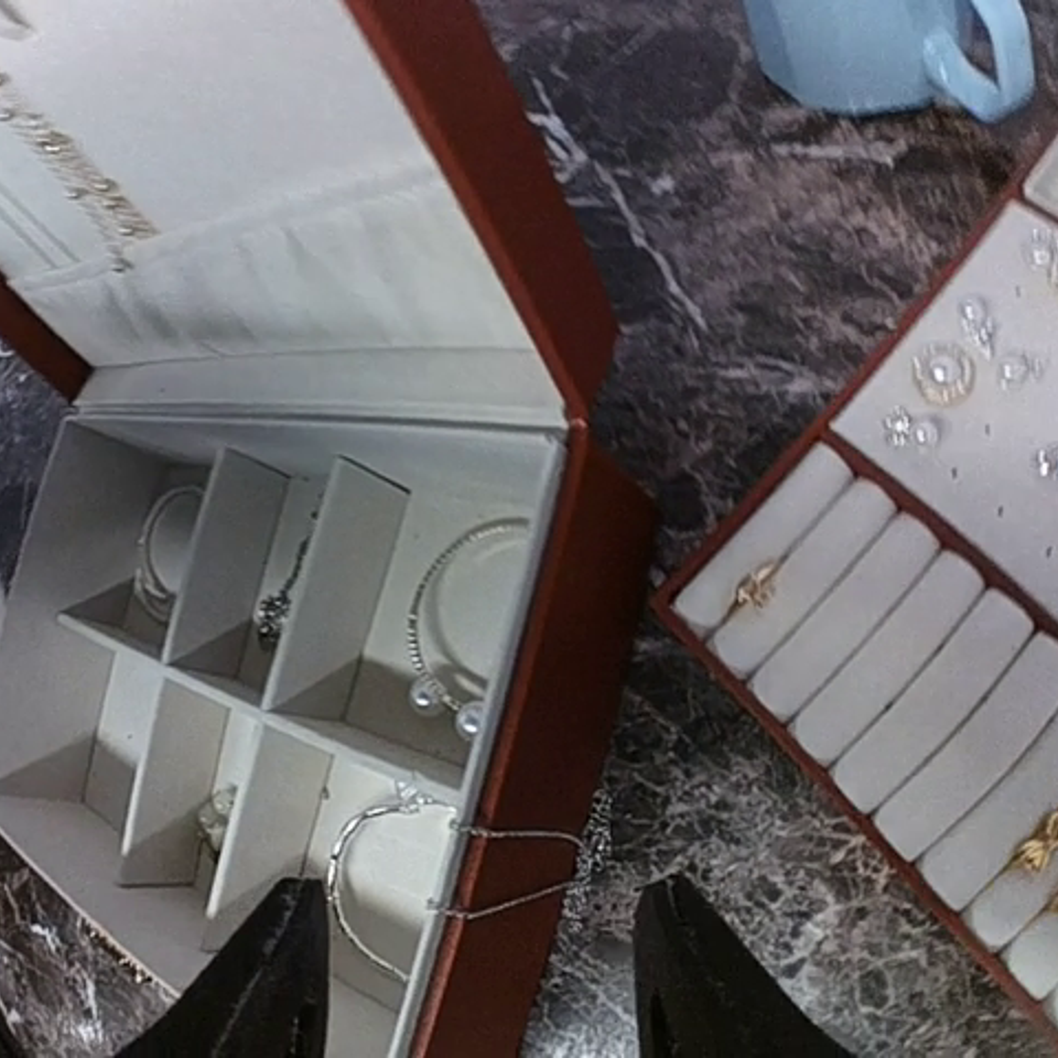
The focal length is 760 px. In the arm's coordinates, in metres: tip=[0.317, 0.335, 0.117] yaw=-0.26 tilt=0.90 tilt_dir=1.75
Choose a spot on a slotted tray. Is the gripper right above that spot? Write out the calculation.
Slotted tray: pixel (851, 673)
Where the gripper would land: (674, 850)
Error right in the image ≈ 0.049 m
Error up in the image ≈ 0.039 m
Image right, in the arm's axes = (cos(yaw), sin(yaw)) = (cos(-0.26), sin(-0.26)) = (0.966, -0.257)
Image up, in the arm's axes = (-sin(yaw), cos(yaw)) = (0.257, 0.966)
Move = error right · image right + error up · image up = 0.049 · (0.966, -0.257) + 0.039 · (0.257, 0.966) = (0.057, 0.025) m
Goal = tip + move = (0.317, 0.335) + (0.057, 0.025) = (0.374, 0.360) m
Distance to move = √(0.057² + 0.025²) = 0.062 m
Lined up (within 0.02 m)? 0.062 ≥ 0.02, so no
